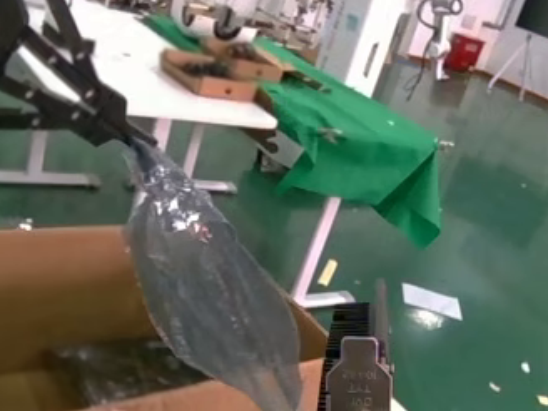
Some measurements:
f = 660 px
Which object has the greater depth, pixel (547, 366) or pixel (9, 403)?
pixel (547, 366)
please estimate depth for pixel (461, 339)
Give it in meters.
2.47 meters
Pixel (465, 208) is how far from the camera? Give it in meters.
4.04 meters
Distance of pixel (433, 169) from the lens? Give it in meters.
2.13 meters
